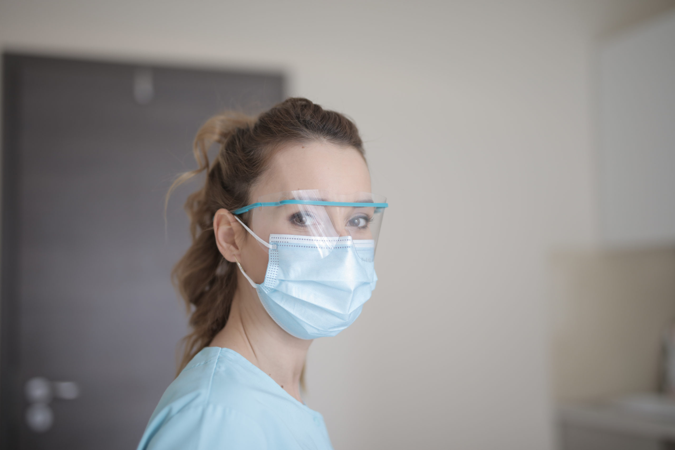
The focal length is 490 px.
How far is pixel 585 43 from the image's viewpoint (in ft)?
8.65

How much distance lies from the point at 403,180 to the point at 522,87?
33.0 inches

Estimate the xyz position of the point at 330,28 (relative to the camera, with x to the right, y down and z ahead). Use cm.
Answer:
(-3, -89, 221)

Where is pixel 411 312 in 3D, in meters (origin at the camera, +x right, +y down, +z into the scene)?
(0.34, 0.40, 2.24)

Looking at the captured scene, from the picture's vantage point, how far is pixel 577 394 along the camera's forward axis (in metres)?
2.44

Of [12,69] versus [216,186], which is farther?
[12,69]

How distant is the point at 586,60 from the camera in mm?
2645

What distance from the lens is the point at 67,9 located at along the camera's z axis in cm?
192

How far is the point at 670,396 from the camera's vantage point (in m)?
2.47

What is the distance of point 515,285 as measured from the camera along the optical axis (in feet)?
7.91

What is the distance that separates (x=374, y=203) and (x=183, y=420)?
577 mm

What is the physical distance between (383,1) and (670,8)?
1.66 metres

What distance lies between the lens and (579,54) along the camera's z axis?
2.63 metres

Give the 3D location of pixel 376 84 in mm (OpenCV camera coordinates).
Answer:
(181, -648, 2258)

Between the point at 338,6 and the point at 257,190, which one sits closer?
the point at 257,190

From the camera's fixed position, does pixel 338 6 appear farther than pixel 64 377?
Yes

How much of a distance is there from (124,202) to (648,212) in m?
2.34

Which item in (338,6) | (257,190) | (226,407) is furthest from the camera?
(338,6)

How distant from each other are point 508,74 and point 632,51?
592 mm

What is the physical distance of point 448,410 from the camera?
225 cm

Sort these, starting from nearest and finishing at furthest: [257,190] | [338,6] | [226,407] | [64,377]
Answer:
[226,407]
[257,190]
[64,377]
[338,6]

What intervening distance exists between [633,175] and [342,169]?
1947 millimetres

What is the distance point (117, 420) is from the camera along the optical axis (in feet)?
6.24
